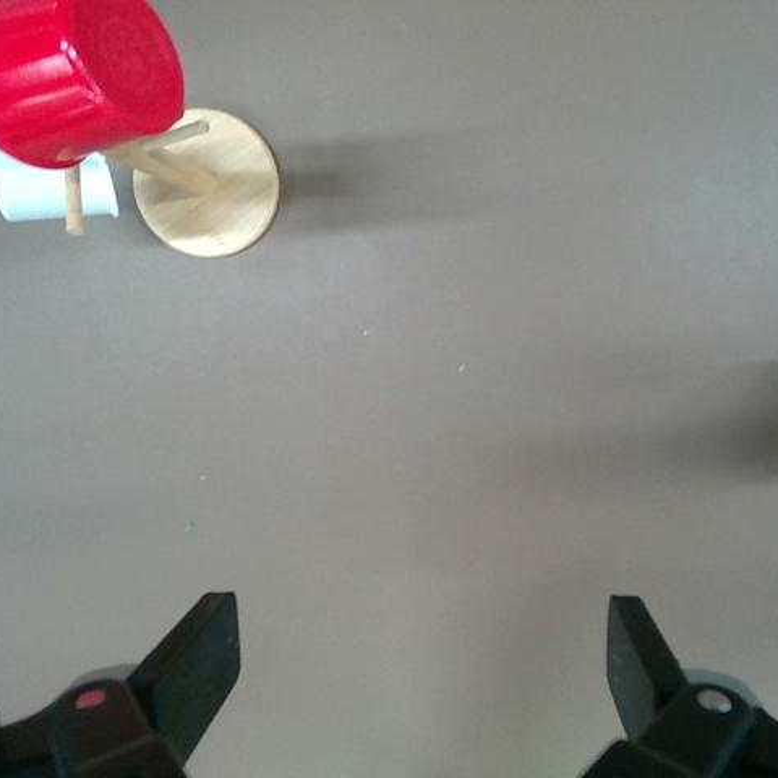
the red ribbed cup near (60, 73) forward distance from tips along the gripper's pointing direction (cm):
12.0
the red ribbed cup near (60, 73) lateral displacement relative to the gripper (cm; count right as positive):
-16.2
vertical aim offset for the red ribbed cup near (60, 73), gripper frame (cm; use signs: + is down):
-19.1
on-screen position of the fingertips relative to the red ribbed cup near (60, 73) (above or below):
below
